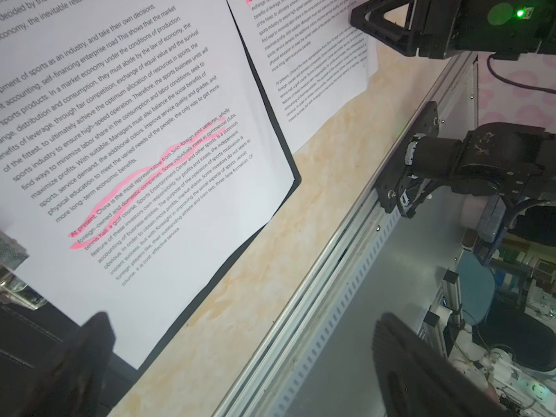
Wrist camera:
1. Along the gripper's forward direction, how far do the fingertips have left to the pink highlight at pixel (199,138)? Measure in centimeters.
Approximately 14.6 cm
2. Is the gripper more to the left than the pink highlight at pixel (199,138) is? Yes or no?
No
